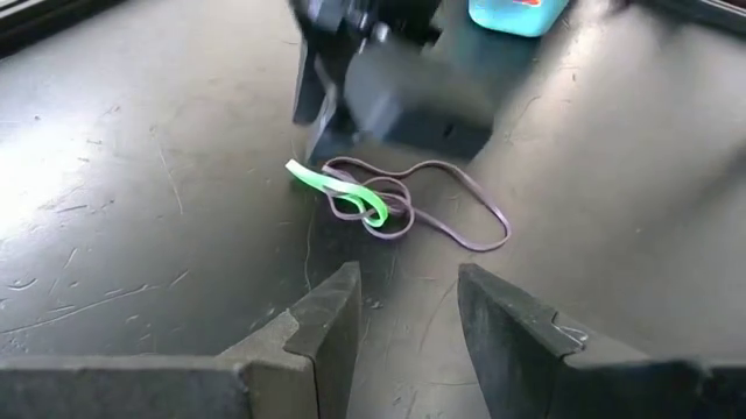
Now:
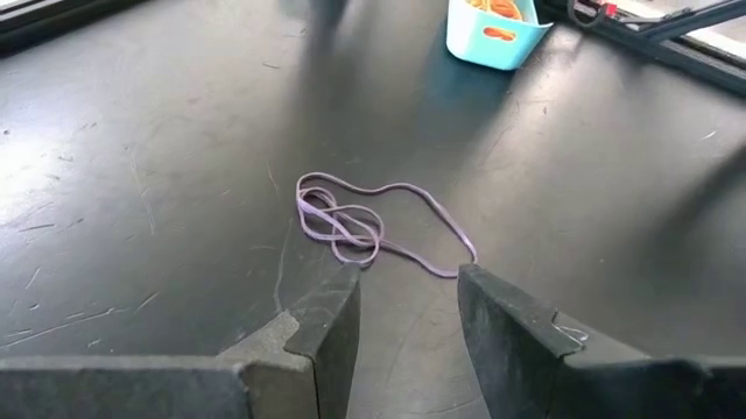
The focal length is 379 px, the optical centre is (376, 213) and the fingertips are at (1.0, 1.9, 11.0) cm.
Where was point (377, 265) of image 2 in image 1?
[410, 238]
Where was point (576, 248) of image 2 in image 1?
[609, 222]
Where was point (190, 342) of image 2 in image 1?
[221, 319]
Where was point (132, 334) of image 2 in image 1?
[167, 310]
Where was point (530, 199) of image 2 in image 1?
[562, 171]
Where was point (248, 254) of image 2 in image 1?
[276, 230]
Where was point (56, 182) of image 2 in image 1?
[86, 164]
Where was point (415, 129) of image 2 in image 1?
[441, 102]
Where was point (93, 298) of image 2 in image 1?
[128, 275]
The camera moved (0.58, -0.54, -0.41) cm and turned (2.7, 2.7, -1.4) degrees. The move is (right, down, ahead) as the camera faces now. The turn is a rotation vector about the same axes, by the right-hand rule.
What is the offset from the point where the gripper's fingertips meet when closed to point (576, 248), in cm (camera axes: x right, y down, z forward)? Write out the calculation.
Match in image 1: (609, 222)
Lens distortion: small
Without the rotation = (609, 222) rotated by (-2.7, -2.7, 1.4) degrees = (585, 245)
Disparity in x = 585 - 576 = 9 px, too small to triangulate
Depth ≈ 28.4 cm
Right of the camera = (x - centre x) * depth / focal length = (576 - 376) * 28.4 / 379 = 15.0 cm
Down from the camera = (y - centre y) * depth / focal length = (248 - 213) * 28.4 / 379 = 2.6 cm
Offset = (right, down, depth) - fingertips = (15.0, 2.6, 28.4) - (1.0, 1.9, 11.0) = (14.0, 0.7, 17.4) cm
Between the fingers? no
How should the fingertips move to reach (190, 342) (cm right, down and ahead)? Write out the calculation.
Match in image 1: (221, 319)
Lens distortion: small
Without the rotation = (221, 319) rotated by (-2.7, -2.7, 1.4) degrees = (194, 337)
Disparity in y = 337 - 342 = -5 px, too small to triangulate
Depth ≈ 20.2 cm
Right of the camera ≈ -10.0 cm
Down from the camera ≈ 7.0 cm
Offset = (right, down, depth) - fingertips = (-10.0, 7.0, 20.2) - (1.0, 1.9, 11.0) = (-11.0, 5.1, 9.2) cm
Between the fingers? no
